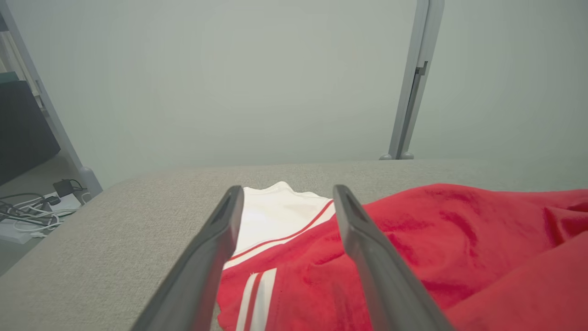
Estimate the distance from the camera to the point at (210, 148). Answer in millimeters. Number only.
677
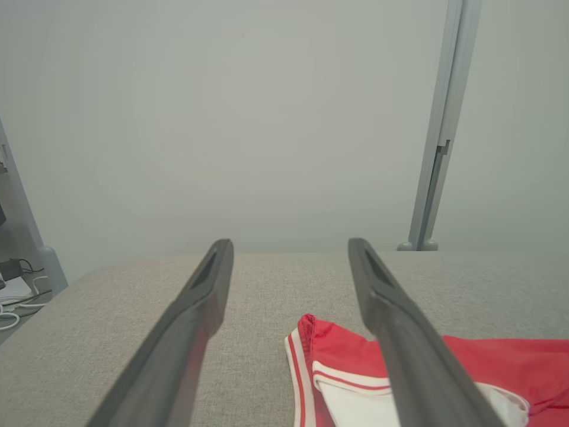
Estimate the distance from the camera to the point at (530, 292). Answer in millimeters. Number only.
338
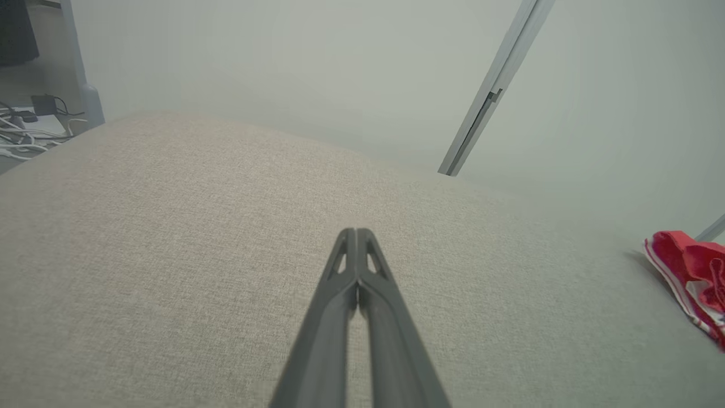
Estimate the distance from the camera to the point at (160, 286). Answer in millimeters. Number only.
196
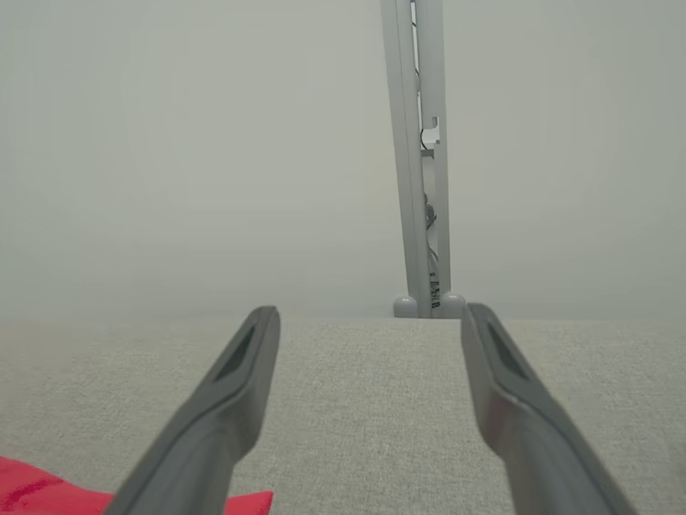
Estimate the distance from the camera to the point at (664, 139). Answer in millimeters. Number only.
541
